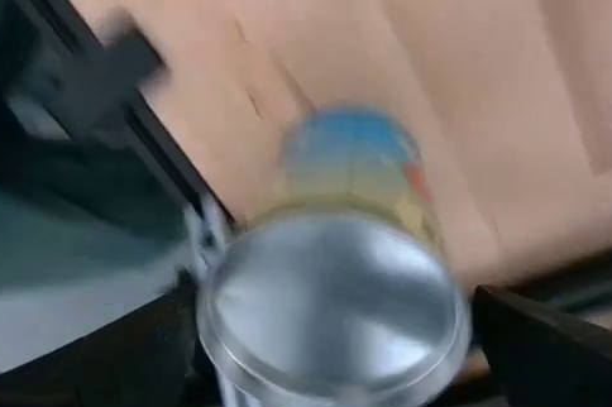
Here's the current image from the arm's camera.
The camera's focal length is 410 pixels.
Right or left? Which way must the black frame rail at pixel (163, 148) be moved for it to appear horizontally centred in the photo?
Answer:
right
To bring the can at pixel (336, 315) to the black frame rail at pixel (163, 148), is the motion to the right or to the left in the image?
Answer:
left
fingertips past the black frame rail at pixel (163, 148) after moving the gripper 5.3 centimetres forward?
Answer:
no
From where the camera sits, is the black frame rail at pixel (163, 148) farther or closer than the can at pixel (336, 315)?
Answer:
farther
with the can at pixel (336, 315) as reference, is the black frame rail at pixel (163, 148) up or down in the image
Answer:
up
